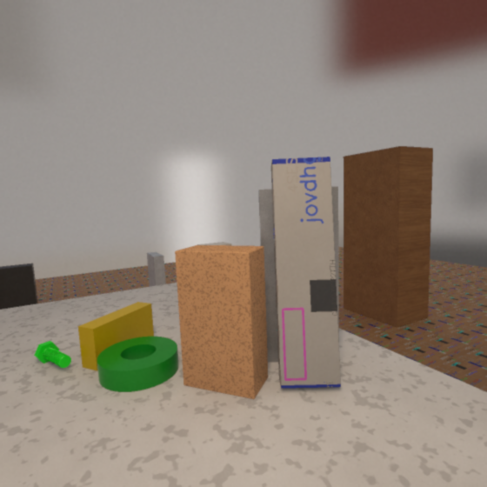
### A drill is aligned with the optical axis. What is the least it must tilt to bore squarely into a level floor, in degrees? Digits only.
83

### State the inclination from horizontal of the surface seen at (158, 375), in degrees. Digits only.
90

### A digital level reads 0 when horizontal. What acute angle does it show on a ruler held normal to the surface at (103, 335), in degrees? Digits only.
0

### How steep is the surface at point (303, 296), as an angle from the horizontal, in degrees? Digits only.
80

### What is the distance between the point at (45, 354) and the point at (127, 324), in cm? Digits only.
8.1

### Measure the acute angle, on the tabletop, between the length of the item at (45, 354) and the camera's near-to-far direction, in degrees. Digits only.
53

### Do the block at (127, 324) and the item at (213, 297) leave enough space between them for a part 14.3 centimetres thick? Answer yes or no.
No

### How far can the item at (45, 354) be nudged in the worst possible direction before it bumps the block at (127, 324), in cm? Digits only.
0.9

